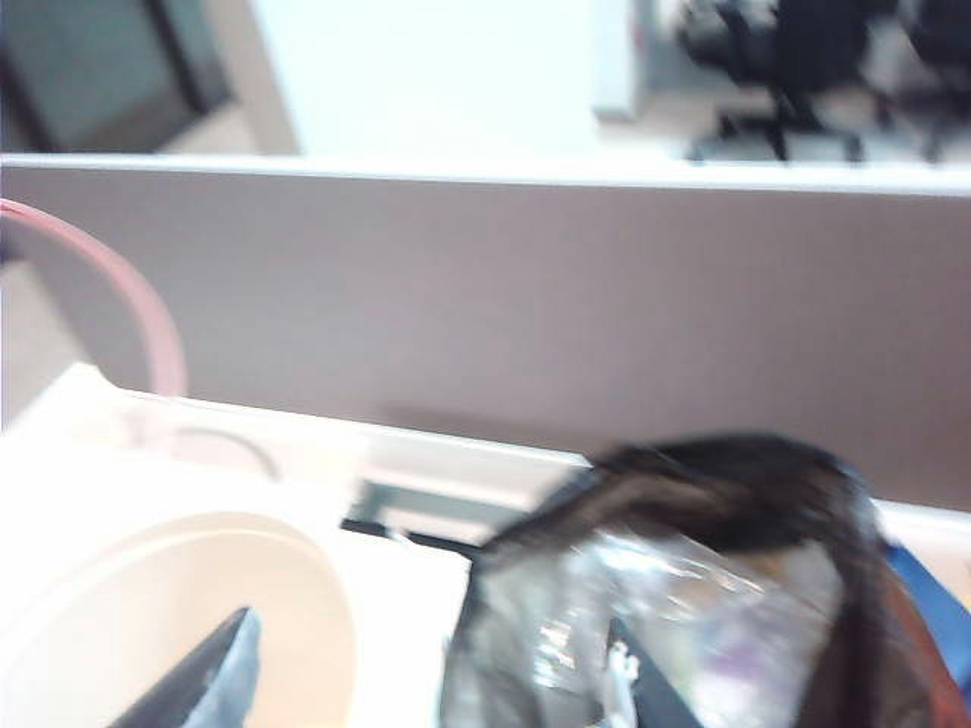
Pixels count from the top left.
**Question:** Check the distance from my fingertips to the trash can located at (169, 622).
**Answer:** 17.2 inches.

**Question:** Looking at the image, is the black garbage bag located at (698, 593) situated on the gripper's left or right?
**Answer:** Right.

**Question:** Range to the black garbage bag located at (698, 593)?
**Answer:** 13.1 inches.

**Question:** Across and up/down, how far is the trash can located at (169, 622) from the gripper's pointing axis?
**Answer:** Left 8.3 inches, then down 12.0 inches.

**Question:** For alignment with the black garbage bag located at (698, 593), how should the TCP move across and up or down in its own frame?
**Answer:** Right 4.1 inches, then down 7.4 inches.

